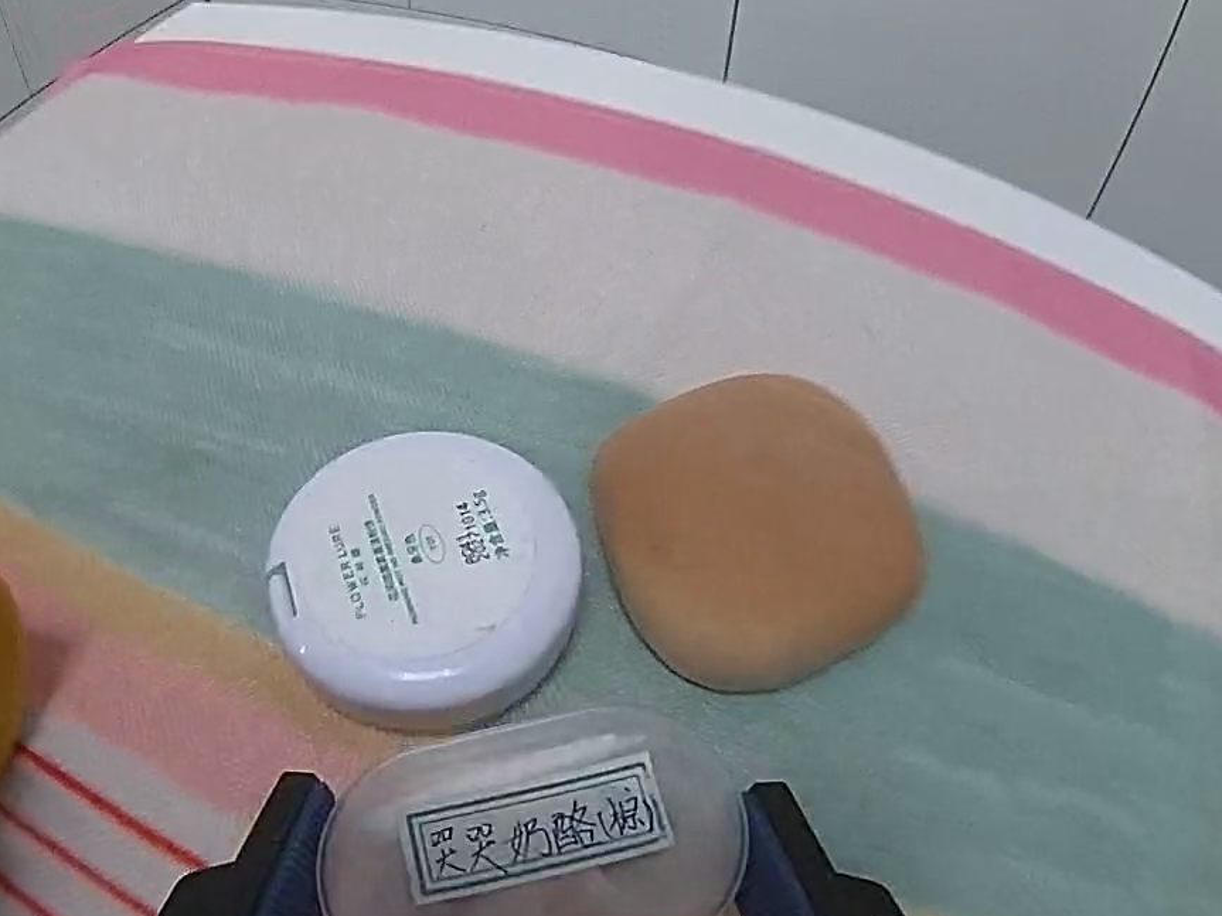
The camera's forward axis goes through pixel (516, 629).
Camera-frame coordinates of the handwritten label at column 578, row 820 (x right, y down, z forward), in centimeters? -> (0.7, 3.2, 10.9)
